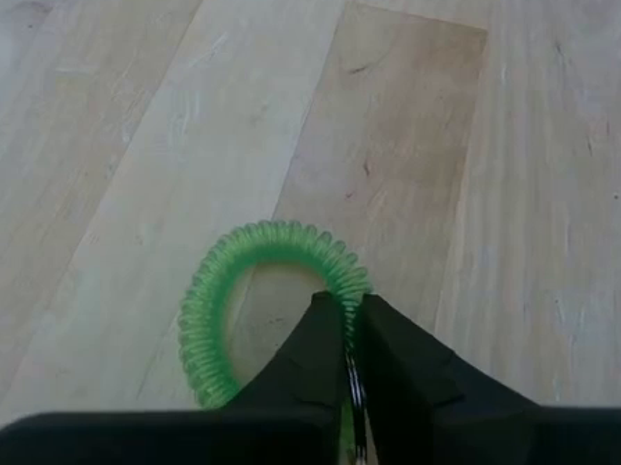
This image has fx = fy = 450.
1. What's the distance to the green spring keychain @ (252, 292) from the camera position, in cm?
The green spring keychain @ (252, 292) sits about 11.6 cm away.
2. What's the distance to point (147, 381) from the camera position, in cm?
Point (147, 381) sits about 10.7 cm away.
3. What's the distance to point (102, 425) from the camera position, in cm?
Point (102, 425) sits about 3.5 cm away.
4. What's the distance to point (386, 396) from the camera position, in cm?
Point (386, 396) sits about 7.8 cm away.
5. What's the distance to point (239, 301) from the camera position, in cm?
Point (239, 301) sits about 11.6 cm away.
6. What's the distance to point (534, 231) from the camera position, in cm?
Point (534, 231) sits about 11.8 cm away.
